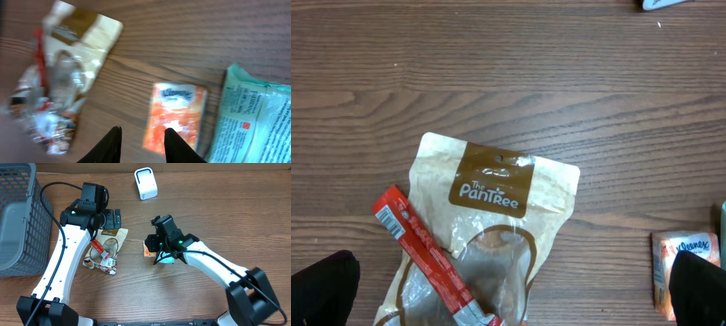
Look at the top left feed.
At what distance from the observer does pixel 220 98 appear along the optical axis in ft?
0.489

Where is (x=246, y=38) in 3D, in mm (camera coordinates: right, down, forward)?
(99, -41, 141)

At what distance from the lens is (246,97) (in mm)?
117

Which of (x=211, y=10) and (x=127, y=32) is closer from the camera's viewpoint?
(x=211, y=10)

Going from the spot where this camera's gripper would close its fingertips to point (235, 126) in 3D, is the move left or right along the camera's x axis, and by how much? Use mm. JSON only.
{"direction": "right", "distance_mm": 75}

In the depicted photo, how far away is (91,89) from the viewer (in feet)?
0.733

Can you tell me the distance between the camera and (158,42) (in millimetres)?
180

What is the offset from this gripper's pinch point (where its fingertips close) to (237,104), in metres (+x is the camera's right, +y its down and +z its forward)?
(0.076, -0.016, 0.026)

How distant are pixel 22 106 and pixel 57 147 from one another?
0.102 meters

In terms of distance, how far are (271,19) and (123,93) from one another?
0.569 feet

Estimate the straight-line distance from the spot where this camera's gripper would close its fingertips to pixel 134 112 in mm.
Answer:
97

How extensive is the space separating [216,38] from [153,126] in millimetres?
112

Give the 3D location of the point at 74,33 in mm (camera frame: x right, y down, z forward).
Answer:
(-102, -69, 215)

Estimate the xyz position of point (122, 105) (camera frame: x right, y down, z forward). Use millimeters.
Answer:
(-29, 34, 199)

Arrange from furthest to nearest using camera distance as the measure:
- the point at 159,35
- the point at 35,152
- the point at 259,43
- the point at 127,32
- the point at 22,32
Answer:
the point at 22,32
the point at 35,152
the point at 127,32
the point at 159,35
the point at 259,43

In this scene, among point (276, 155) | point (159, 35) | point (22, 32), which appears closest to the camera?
point (276, 155)

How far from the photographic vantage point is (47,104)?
0.213 metres

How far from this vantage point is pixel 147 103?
0.600 feet

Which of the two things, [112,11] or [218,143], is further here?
[112,11]

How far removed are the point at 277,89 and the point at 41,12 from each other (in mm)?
378

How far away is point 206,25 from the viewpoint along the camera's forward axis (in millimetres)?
157

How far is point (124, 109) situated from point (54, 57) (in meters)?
0.137

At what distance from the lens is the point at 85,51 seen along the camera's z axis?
0.200 metres

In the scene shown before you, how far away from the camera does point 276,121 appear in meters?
0.109

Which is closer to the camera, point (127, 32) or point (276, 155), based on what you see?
point (276, 155)

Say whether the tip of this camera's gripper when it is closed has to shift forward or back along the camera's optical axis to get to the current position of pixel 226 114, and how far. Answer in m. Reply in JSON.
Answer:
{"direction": "forward", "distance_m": 0.030}

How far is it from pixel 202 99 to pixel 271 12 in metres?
0.102
